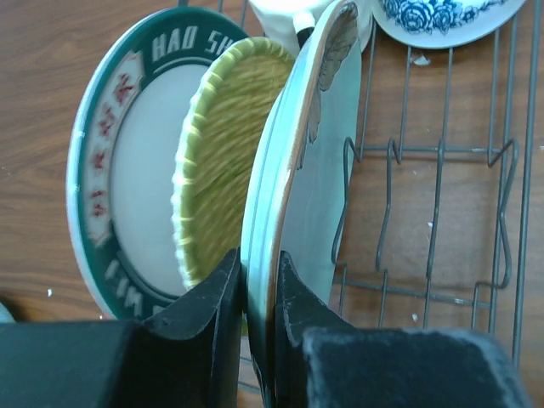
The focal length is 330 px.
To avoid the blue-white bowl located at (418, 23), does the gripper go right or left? Left.
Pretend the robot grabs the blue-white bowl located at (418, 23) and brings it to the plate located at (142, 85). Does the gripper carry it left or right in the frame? Left.
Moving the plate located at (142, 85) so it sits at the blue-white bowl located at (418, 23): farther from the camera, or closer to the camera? Farther.
